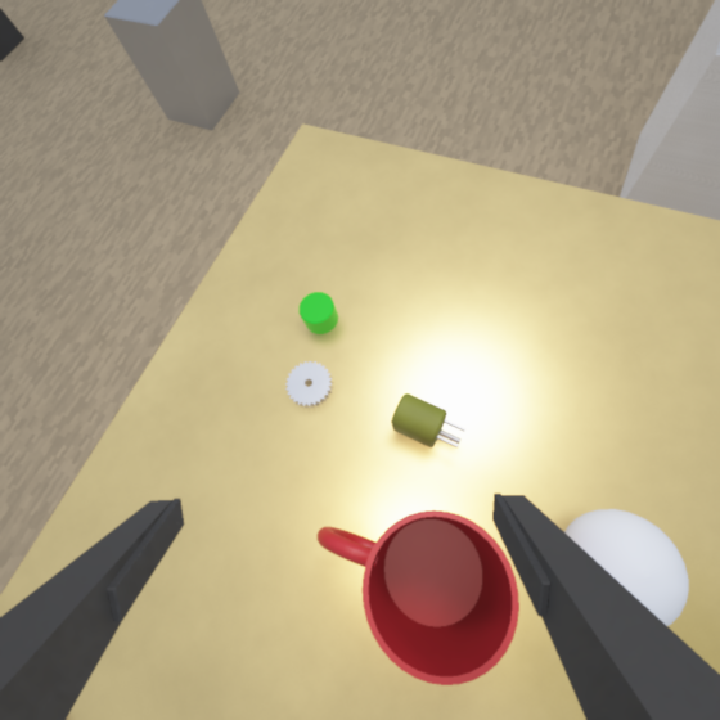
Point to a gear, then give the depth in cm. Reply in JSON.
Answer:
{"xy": [314, 390], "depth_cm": 34.3}

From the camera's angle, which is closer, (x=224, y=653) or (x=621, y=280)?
(x=224, y=653)

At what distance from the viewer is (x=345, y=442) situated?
33.3 centimetres

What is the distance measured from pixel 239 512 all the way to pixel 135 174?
1.86 m

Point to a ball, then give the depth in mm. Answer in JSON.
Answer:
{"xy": [635, 558], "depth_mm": 224}

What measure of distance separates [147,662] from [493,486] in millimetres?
273

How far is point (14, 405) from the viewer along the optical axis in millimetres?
1412

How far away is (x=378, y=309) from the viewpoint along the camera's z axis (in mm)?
372

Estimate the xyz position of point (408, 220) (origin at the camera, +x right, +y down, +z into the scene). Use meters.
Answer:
(0.046, -0.133, 0.403)

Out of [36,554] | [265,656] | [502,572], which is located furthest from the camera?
[36,554]

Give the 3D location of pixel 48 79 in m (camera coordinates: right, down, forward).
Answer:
(-1.520, -1.369, 2.060)

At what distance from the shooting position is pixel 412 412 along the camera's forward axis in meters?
0.30

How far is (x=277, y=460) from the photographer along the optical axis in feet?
1.10

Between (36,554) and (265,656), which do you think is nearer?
(265,656)

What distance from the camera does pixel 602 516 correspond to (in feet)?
0.82

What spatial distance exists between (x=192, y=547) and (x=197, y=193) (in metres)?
1.63

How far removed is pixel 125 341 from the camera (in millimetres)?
1447

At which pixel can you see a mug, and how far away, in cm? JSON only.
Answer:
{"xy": [435, 594], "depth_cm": 28.4}

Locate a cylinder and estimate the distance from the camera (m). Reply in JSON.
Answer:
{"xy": [318, 313], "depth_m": 0.352}

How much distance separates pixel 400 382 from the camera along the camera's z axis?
34.5cm

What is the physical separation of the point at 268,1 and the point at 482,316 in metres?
2.46

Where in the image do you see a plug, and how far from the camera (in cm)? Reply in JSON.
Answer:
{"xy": [423, 422], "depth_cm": 29.2}
